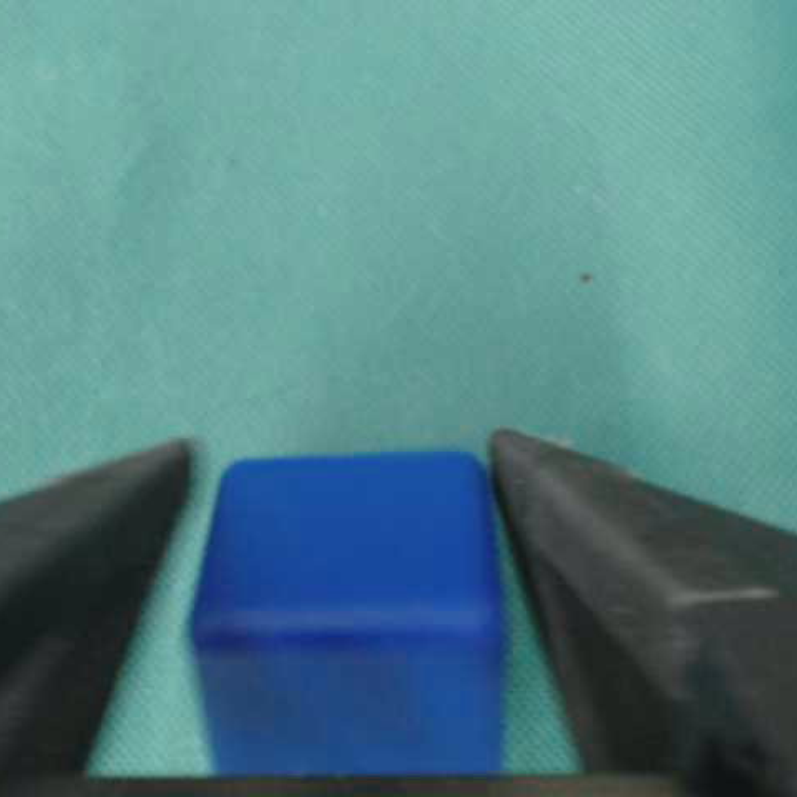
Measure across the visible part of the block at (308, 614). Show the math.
Physical size ~ 3.6 cm
Opposite edges: (193, 616), (503, 611)
Size in pixels = sqrt((503 - 193)**2 + (616 - 611)**2) = 310 px
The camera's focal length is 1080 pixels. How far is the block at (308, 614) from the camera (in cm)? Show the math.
Depth = focal length * physical size / size in pixels = 1080 * 3.6 / 310 = 12.5 cm
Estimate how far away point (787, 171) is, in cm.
19.3
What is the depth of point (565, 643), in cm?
12.6
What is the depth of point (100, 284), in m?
0.200
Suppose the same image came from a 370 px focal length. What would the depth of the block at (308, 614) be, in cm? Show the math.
Depth = focal length * physical size / size in pixels = 370 * 3.6 / 310 = 4.3 cm
